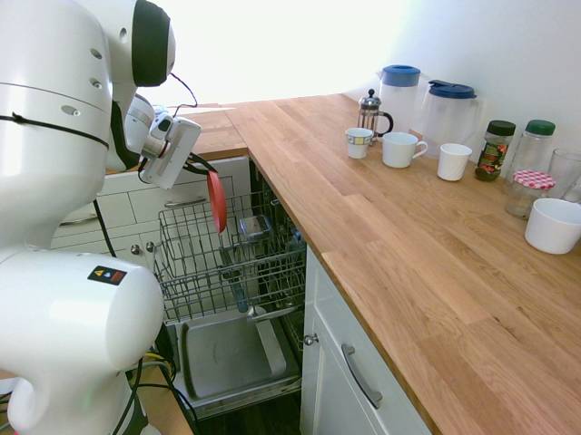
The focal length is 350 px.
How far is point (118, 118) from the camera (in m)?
0.65
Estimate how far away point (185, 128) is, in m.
0.93
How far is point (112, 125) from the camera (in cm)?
64.5
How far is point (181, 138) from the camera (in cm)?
93.6
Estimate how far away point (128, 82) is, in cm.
61.0
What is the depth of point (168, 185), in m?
0.97
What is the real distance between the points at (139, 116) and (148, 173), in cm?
19.5
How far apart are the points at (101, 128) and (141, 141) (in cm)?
13.5
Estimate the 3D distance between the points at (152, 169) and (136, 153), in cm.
15.7
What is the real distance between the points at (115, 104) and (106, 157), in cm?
16.2
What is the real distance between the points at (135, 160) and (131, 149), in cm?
2.8
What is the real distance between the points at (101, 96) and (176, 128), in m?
0.33
